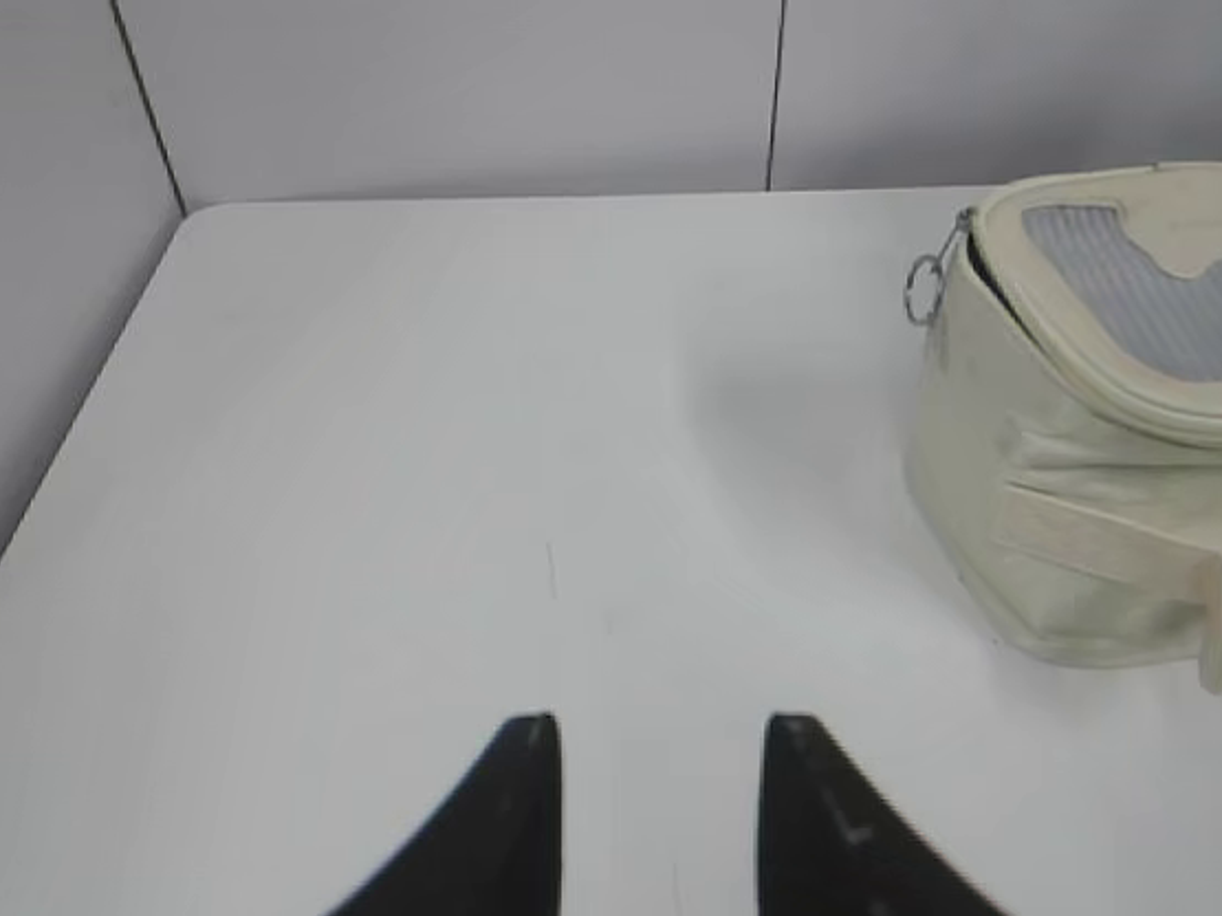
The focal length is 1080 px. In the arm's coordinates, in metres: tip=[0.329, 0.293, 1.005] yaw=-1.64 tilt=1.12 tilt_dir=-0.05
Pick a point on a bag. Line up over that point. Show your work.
Bag: at (1119, 485)
Where the gripper would land: below the image
Gap right in the image ≈ 0.164 m
Gap up in the image ≈ 0.214 m
Image right, in the arm's axes = (cos(yaw), sin(yaw)) = (cos(-1.64), sin(-1.64)) = (-0.069, -0.998)
Image up, in the arm's axes = (-sin(yaw), cos(yaw)) = (0.998, -0.069)
Move = gap right × image right + gap up × image up = 0.164 × (-0.069, -0.998) + 0.214 × (0.998, -0.069) = (0.202, -0.178) m
New position = tip + move = (0.329, 0.293) + (0.202, -0.178) = (0.531, 0.115) m
Length of the move = √(0.202² + (-0.178)²) = 0.269 m
Lined up before the move (within 0.02 m)? 0.269 ≥ 0.02, so no
